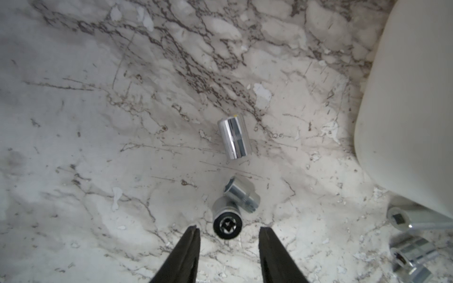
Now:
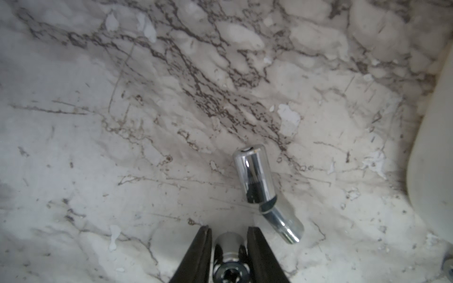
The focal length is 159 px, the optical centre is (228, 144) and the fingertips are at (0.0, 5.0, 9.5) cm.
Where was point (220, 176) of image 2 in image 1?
[208, 142]
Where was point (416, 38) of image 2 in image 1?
[356, 33]
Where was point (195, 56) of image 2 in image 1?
[186, 43]
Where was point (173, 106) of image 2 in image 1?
[167, 84]
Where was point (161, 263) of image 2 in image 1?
[158, 220]
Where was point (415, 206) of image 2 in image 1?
[363, 165]
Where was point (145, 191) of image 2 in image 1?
[144, 156]
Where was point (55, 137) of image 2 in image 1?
[64, 110]
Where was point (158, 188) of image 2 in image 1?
[155, 154]
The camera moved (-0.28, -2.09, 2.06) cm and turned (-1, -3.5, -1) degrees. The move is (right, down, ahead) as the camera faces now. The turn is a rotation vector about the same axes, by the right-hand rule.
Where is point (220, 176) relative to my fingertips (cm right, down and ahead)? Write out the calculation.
In image 1: (208, 142)
Lens distortion: small, but non-square pixels can throw off triangulation
Estimated depth ≈ 9.5 cm
Right of the camera = (x − centre x) × depth ÷ focal length = (220 − 228) × 9.5 ÷ 159 = -0.5 cm
Down from the camera = (y − centre y) × depth ÷ focal length = (176 − 144) × 9.5 ÷ 159 = 1.9 cm
Offset = (right, down, depth) − fingertips = (-0.5, 1.9, 9.5) − (0.0, 5.0, 9.5) = (-0.5, -3.1, 0.0) cm
Would closing now pinch that exact spot? no
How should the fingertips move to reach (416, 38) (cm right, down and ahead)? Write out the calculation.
In image 1: (356, 33)
Lens distortion: small
Without the rotation = (356, 33) rotated by (1, 3.5, 1) degrees = (377, 25)
Shift in x = 377 − 416 = -39 px
Pixels from centre = 377 − 228 = 149 px
Depth = (focal length × move right − pixels from centre × move ahead) ÷ shift = (159 × (-0.28) − 149 × 2.06) ÷ (-39) = (-44.52 − 306.94) ÷ (-39) = -351.46 ÷ (-39) = 9.0 cm
Right of the camera ≈ 10.7 cm
Down from the camera ≈ -5.7 cm
Offset = (right, down, depth) − fingertips = (10.7, -5.7, 9.0) − (0.0, 5.0, 9.5) = (10.7, -10.7, -0.5) cm
Would closing now pinch that exact spot? no
